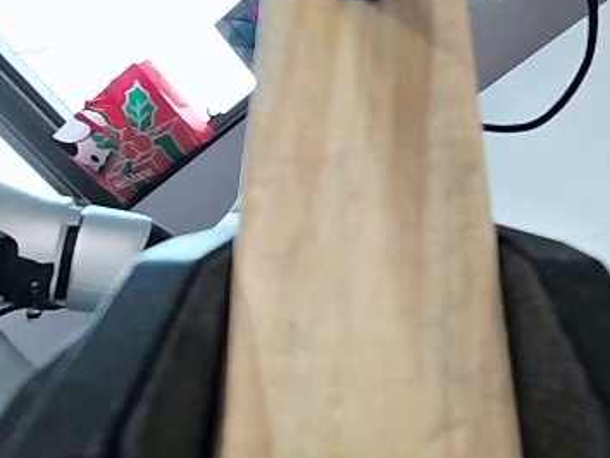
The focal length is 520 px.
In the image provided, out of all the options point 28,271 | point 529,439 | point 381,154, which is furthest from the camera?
point 28,271

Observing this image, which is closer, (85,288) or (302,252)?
(302,252)

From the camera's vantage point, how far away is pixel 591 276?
2.61 inches

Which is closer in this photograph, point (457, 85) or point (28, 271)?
point (457, 85)

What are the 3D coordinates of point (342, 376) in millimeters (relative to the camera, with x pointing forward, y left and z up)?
(72, -5, -20)

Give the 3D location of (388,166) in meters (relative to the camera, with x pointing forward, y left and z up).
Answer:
(0.086, -0.014, 0.011)

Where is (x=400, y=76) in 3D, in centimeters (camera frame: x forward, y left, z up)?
(9.3, -1.7, 2.8)

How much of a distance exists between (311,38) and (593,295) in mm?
67

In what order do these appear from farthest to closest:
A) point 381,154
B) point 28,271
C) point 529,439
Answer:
point 28,271 > point 381,154 > point 529,439

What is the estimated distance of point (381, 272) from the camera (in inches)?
3.08

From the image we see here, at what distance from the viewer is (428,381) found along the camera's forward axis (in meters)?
0.071

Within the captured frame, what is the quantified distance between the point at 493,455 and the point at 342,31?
7.6 centimetres

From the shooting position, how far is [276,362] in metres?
0.074

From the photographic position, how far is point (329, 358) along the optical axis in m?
0.074

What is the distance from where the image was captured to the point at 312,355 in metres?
0.074

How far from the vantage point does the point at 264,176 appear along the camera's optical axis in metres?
0.089

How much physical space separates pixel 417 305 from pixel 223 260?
0.099 ft

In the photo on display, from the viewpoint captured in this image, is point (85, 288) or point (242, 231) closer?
point (242, 231)

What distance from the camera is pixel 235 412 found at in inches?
2.84

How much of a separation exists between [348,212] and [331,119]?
0.019 metres

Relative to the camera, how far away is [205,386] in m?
0.072

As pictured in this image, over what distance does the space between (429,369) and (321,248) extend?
24 mm
